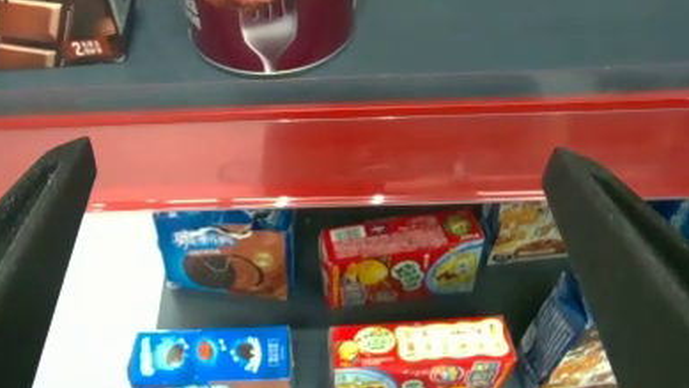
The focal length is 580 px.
please estimate depth for the red strip near (x=417, y=153)
No need to be exact. Answer: The distance between the lens and the red strip near (x=417, y=153) is 9 inches.
What depth would a depth sensor at the camera report for the spot at (x=243, y=245)? No need to be exact. Answer: The spot at (x=243, y=245) is at a depth of 22 inches.
Using depth, how far is the spot at (x=360, y=270) from the red strip near (x=417, y=153)? No need to be exact. Answer: The Euclidean distance from the spot at (x=360, y=270) to the red strip near (x=417, y=153) measures 14 inches.
Is distance camera to the spot at (x=438, y=108) smaller than 20 inches? True or false? Answer: true
Can you estimate how far the spot at (x=528, y=190) is from the spot at (x=243, y=245)? No need to be exact. Answer: A string stretched from the spot at (x=243, y=245) to the spot at (x=528, y=190) would measure 14 inches.
Please compare the spot at (x=360, y=270) and the spot at (x=642, y=263) and say which is nearer to the camera. Answer: In the comparison between the spot at (x=360, y=270) and the spot at (x=642, y=263), the closer to the camera is the spot at (x=642, y=263).
How far is the spot at (x=583, y=360) from me, looking through this camera? No need to be exact. Answer: The depth of the spot at (x=583, y=360) is 19 inches.
Work out how far the spot at (x=528, y=190) is from the camera's viewpoint. No need to be exact. Answer: From the viewpoint of this photo, the spot at (x=528, y=190) is 9 inches away.
